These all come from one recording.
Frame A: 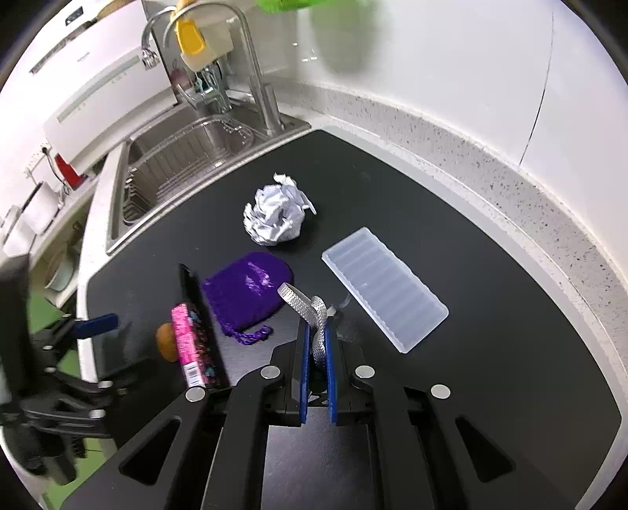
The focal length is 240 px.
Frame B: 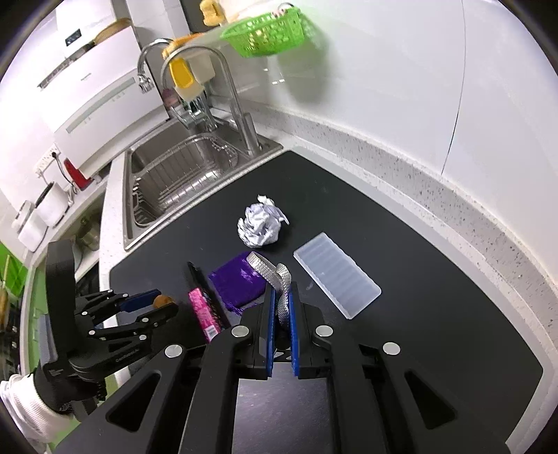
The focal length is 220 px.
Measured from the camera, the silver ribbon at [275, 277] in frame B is 12 cm away.
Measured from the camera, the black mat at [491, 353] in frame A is 15 cm away.
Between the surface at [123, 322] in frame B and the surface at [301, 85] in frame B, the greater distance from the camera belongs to the surface at [301, 85] in frame B.
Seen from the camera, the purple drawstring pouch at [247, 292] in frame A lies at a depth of 20 cm.
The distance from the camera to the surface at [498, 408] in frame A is 12 cm.
